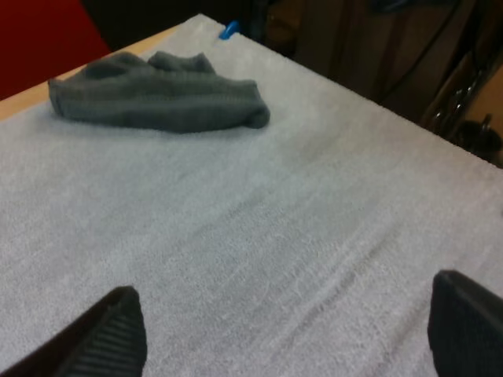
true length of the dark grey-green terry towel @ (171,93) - 25.7 cm
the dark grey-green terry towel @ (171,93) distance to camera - 61.1 cm
